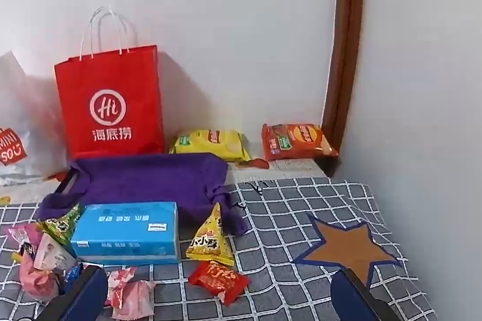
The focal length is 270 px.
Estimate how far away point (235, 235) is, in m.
0.438
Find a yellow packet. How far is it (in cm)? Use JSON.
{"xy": [224, 144], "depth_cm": 64.8}
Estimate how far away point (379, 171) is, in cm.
55.8
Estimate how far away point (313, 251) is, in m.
0.401
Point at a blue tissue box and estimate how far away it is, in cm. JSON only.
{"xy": [124, 233], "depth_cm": 35.7}
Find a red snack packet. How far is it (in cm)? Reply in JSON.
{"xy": [224, 282], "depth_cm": 33.7}
